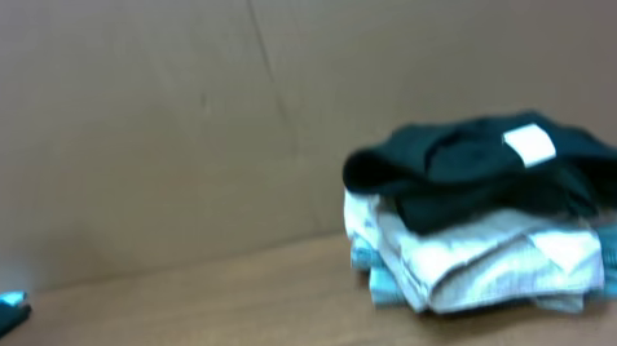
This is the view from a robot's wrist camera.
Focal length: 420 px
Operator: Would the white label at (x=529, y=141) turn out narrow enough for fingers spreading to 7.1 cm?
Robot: Yes.
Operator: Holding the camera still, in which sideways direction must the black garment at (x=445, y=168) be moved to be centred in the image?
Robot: Left.
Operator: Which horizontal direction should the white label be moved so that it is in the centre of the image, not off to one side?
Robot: Left.
